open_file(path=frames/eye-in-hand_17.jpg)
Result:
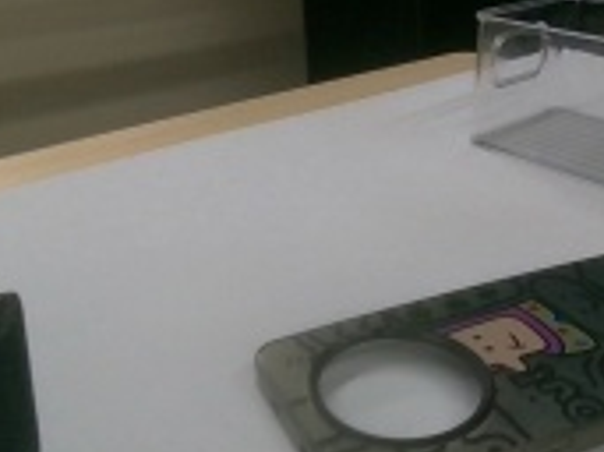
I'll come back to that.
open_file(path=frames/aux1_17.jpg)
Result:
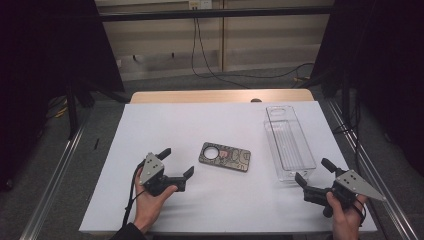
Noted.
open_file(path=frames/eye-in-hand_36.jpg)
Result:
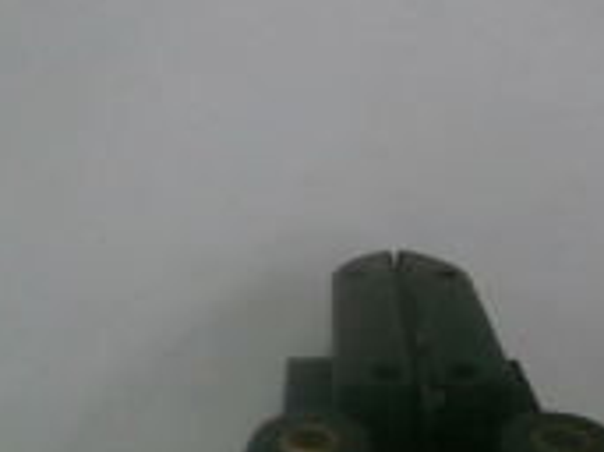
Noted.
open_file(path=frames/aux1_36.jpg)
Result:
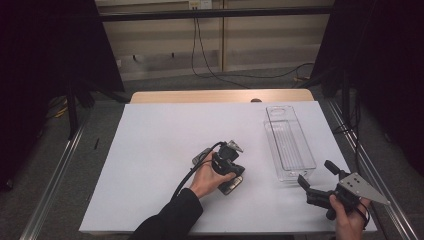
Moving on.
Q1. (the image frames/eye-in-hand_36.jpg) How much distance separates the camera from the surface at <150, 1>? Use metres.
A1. 0.131

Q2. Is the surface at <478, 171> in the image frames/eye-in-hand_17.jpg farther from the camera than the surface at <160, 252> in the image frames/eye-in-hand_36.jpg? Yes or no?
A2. Yes.

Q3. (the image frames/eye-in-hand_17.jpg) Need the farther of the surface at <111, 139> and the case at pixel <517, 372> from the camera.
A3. surface at <111, 139>

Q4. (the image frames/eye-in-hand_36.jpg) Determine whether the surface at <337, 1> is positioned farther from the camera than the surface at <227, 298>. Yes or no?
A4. Yes.

